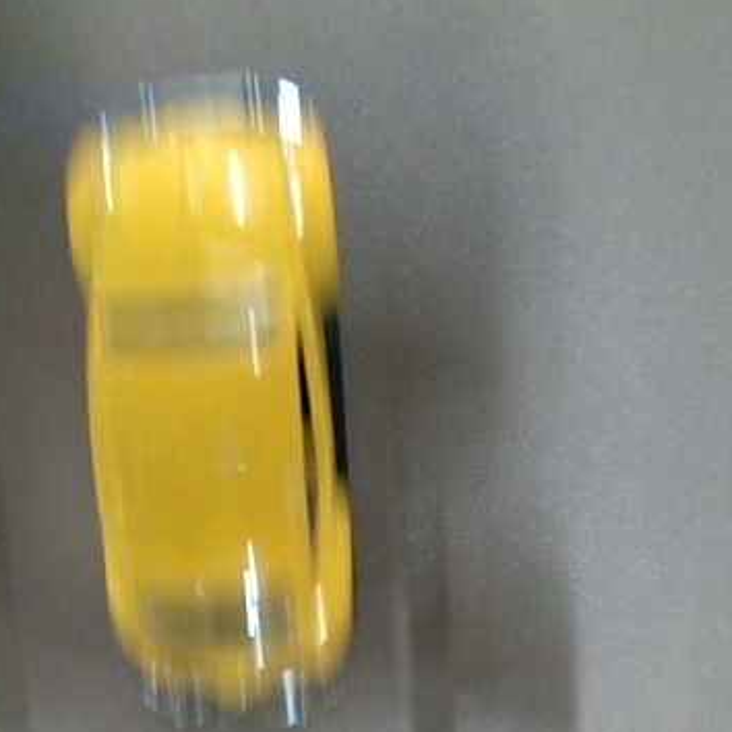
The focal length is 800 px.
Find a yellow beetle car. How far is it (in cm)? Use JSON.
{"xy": [199, 189], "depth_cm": 11.1}
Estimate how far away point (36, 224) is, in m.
0.158
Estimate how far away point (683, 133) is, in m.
0.144
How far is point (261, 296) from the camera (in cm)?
11.2
